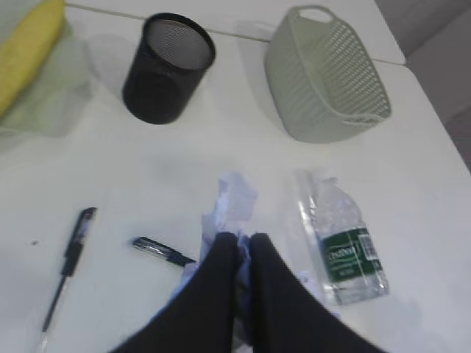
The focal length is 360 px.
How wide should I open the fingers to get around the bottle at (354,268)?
6.2 centimeters
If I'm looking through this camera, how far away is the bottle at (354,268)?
43.9 centimeters
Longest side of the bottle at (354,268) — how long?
15.6 centimeters
